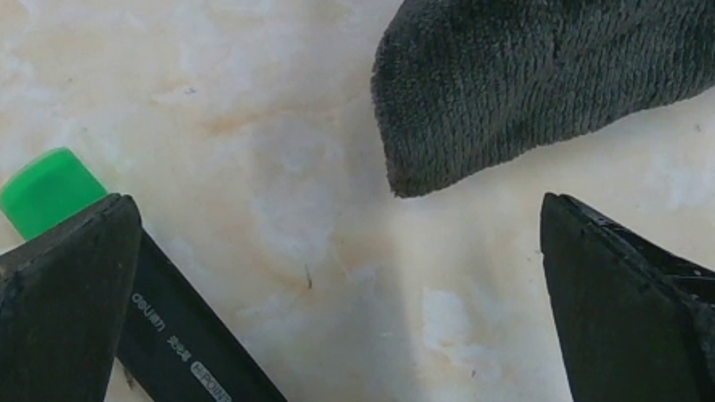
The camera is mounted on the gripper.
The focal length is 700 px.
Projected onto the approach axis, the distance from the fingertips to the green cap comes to 0.034 metres.
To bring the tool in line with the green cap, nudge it left.
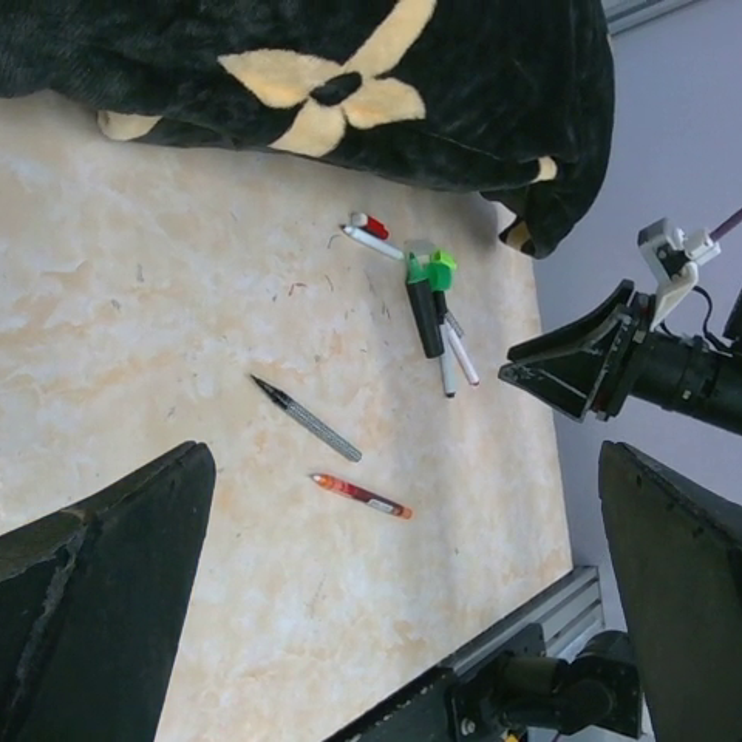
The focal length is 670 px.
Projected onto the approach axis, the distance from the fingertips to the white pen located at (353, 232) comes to 0.365 metres.
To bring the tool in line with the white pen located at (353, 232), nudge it left.
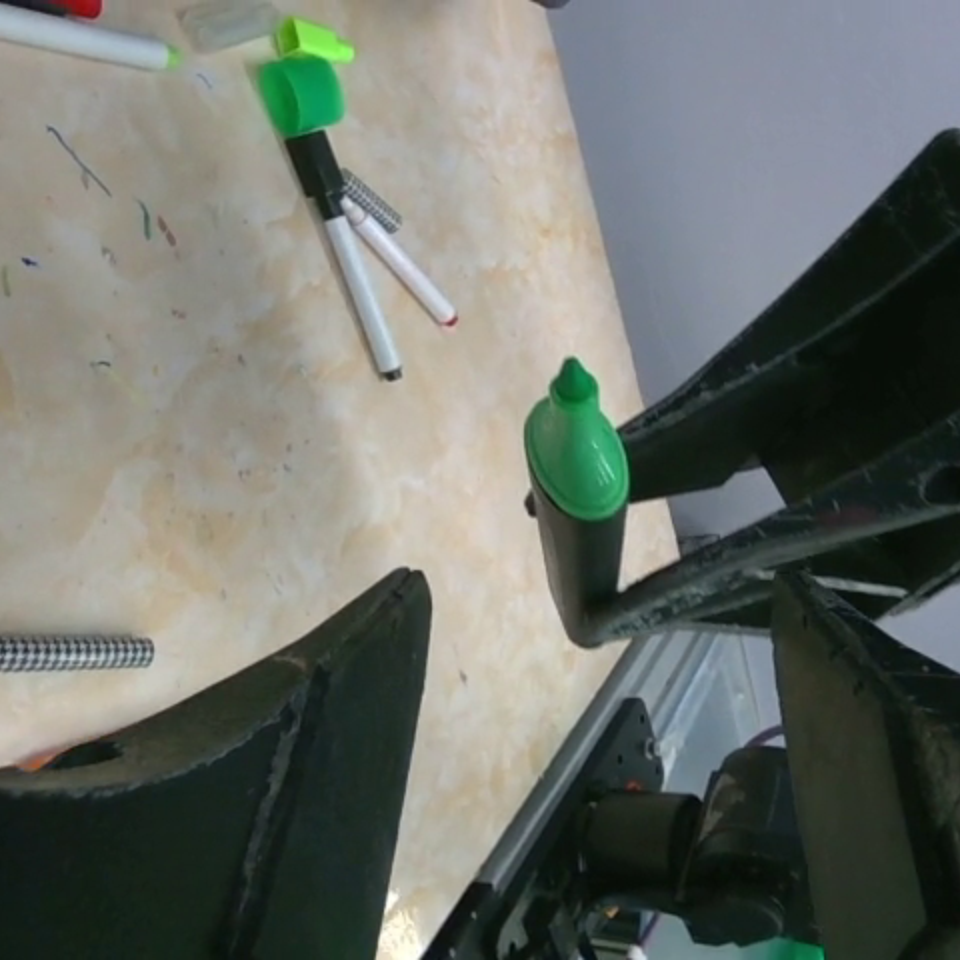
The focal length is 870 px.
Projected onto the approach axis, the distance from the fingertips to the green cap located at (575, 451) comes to 0.015 metres.
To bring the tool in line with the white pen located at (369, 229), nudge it left.
